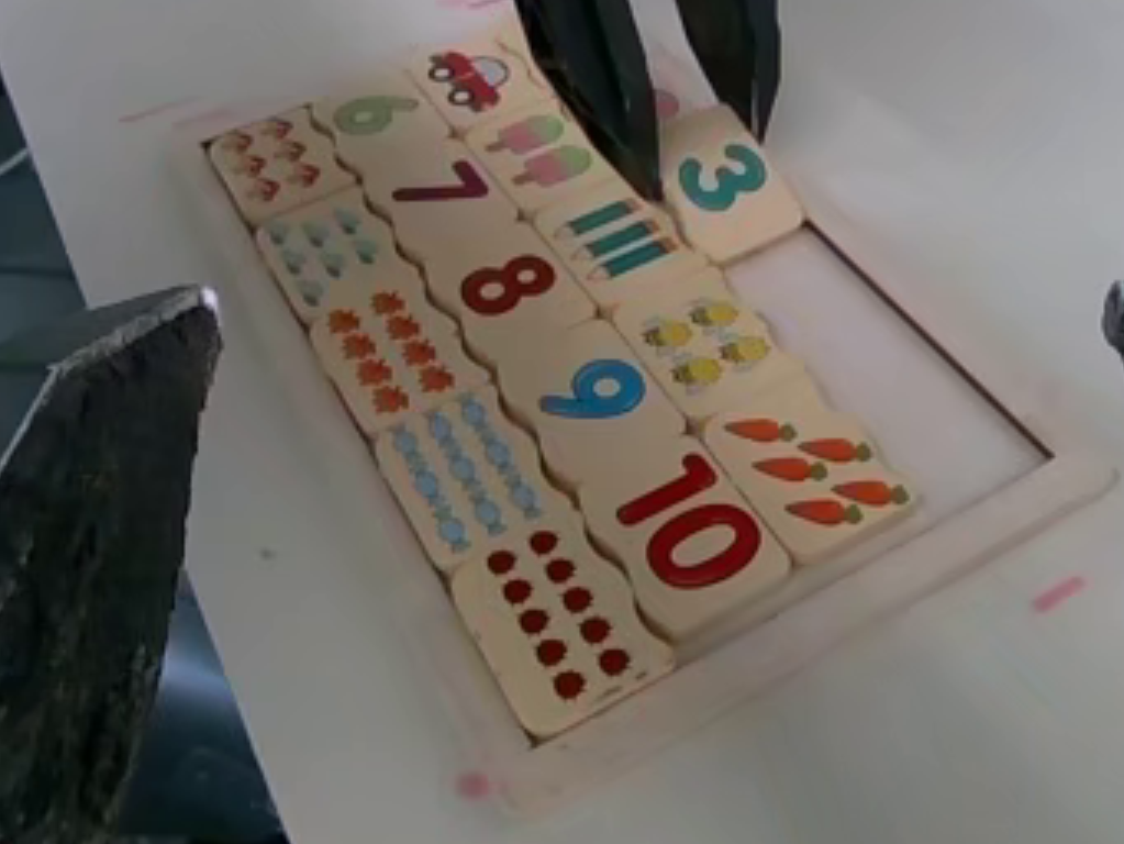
Query: Going by the picture alone, is the tile up or down from the puzzle board located at (647,420)? One word.
Result: down
Query: With an aperture of 12 millimetres, is the gripper wide enough for the tile? (yes/no)
Result: no
